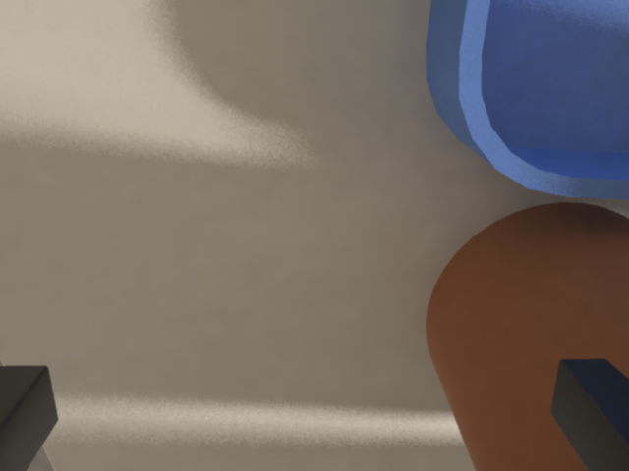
Query: Can you tell how far point 259,122 is from the camera?
Result: 18.1 centimeters
Query: Can you tell how far point 549,439 is from the camera?
Result: 12.0 centimeters
Query: Can you tell how far point 488,449 is from the camera?
Result: 14.3 centimeters
